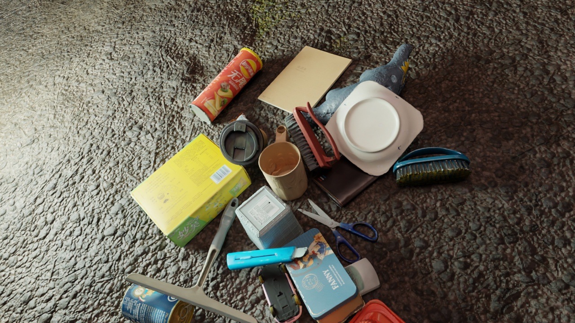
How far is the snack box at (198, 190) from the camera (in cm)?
89.5
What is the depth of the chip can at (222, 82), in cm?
104.9
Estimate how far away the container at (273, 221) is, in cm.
78.3
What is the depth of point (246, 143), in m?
0.83
